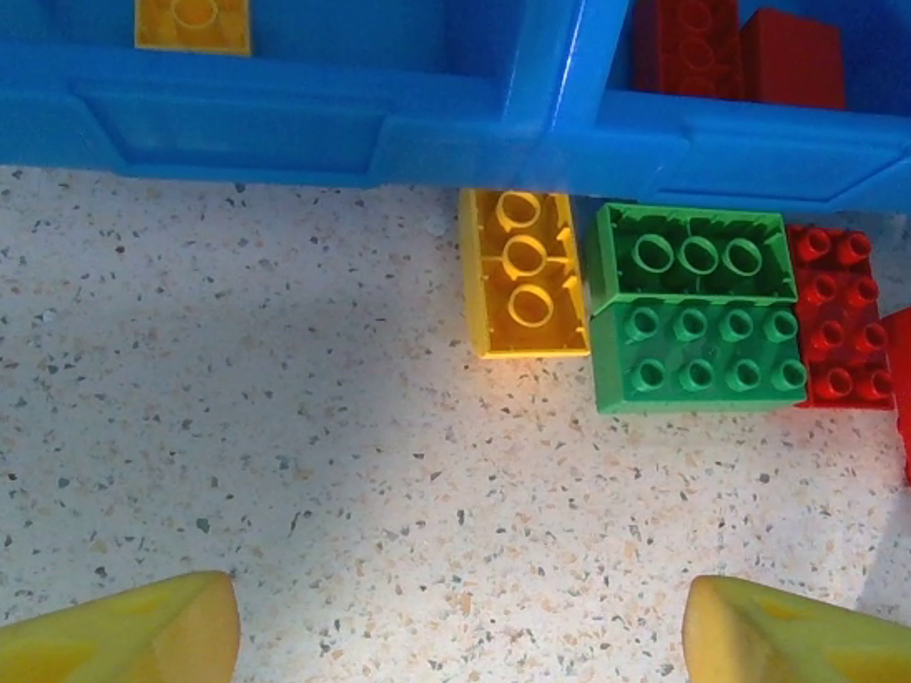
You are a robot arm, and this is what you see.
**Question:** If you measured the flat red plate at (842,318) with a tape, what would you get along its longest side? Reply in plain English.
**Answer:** At full length, the flat red plate at (842,318) measures close to 6.2 cm.

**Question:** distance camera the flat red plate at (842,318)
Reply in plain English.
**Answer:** From the viewpoint of this photo, the flat red plate at (842,318) is 21.3 cm away.

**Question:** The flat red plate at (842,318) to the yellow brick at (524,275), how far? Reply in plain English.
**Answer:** The actual distance between the flat red plate at (842,318) and the yellow brick at (524,275) is close to 11.1 cm.

